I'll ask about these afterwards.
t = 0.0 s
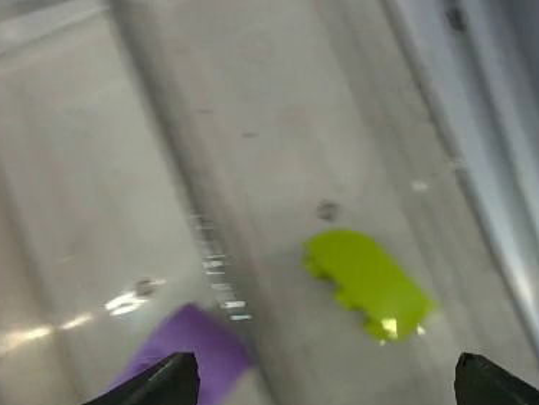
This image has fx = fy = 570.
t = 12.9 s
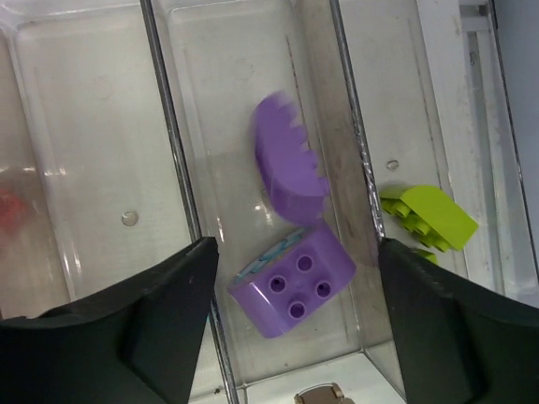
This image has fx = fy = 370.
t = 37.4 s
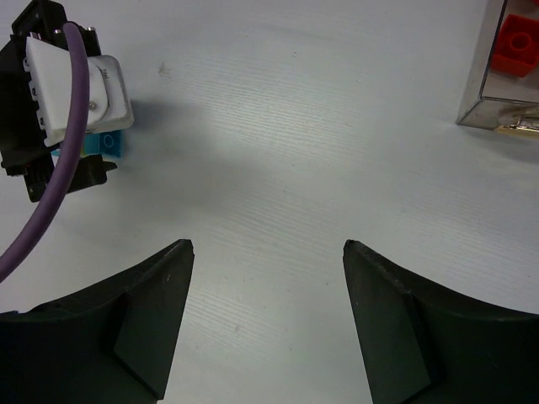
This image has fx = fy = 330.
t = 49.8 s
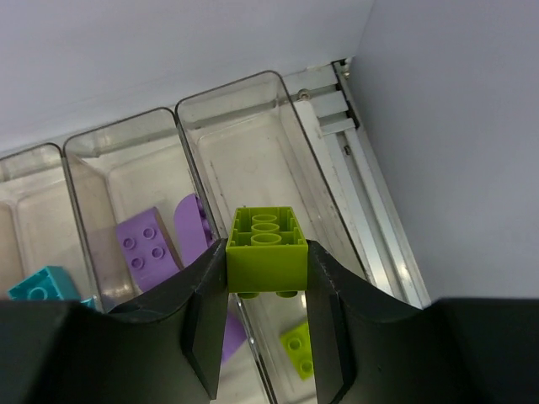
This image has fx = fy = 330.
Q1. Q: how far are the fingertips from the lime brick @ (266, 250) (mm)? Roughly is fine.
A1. 25 mm

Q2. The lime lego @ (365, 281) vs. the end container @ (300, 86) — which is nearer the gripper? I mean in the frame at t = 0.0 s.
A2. The lime lego

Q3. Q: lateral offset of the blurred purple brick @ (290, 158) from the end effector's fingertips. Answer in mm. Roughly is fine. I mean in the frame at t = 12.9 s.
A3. 3 mm left

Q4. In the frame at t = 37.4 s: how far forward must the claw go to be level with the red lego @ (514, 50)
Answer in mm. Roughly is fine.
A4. 156 mm

